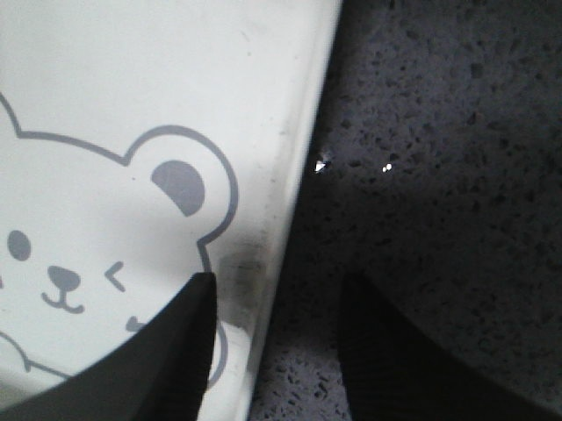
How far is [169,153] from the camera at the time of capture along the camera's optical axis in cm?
11.8

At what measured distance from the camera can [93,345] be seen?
5.77 inches

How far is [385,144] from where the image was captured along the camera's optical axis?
108 mm

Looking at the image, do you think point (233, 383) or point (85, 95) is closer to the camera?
point (85, 95)

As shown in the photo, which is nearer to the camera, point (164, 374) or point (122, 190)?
point (164, 374)

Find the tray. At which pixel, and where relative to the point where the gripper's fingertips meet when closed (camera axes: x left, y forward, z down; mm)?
(132, 88), offset (39, -5, -58)

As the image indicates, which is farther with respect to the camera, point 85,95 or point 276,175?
point 85,95

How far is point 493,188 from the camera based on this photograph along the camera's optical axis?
0.345 feet

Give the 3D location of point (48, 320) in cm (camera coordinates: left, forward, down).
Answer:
(7.8, 14.9, 4.3)

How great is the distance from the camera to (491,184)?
10.5 cm

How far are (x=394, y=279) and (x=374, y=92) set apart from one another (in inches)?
1.78

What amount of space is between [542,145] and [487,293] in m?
0.039

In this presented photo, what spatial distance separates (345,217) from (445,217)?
0.110 feet

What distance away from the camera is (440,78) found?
0.101m

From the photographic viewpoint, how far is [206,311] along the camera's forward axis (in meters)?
0.099

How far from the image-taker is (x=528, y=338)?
4.46 inches

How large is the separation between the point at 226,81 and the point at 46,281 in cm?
9.1

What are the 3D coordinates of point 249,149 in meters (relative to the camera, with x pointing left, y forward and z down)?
(0.008, 0.112, -0.012)
